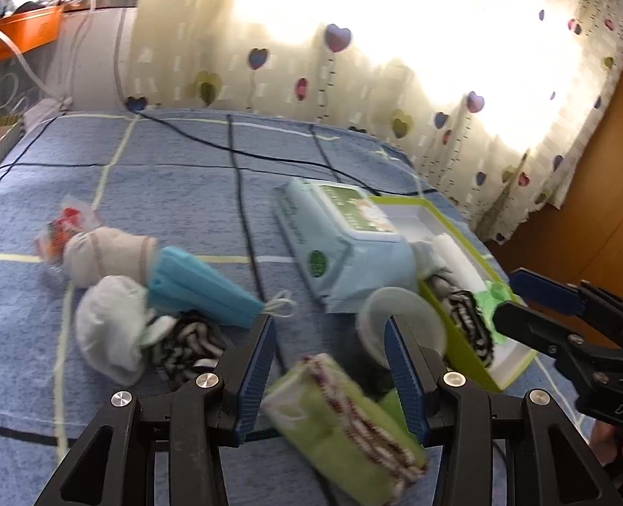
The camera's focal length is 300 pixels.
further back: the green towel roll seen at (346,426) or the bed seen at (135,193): The bed
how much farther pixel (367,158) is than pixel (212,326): 34.2 centimeters
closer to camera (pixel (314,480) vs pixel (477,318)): Pixel (314,480)
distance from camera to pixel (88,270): 17.3 centimeters
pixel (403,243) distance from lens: 27.1 centimeters
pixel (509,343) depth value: 30.7 centimeters
